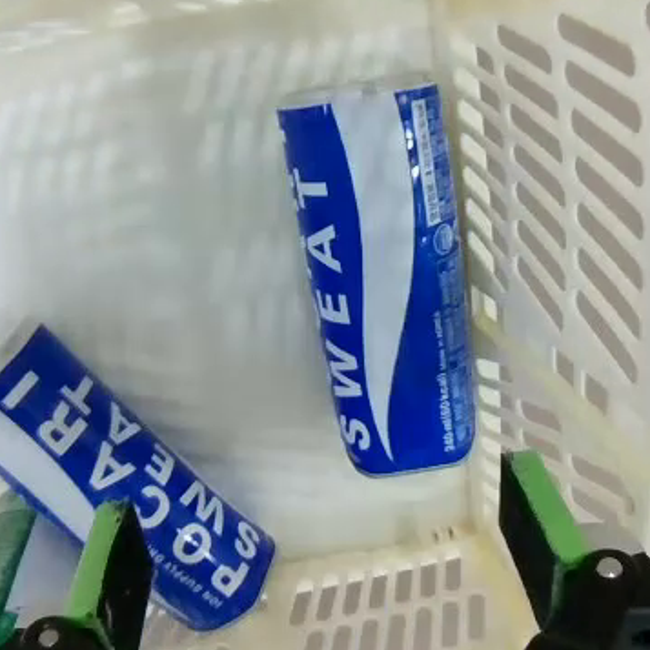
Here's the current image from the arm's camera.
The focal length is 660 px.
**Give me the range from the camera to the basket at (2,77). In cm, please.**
21.2

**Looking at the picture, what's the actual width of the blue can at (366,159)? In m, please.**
0.048

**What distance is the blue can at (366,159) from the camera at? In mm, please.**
189

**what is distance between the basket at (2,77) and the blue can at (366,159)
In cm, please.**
13.3

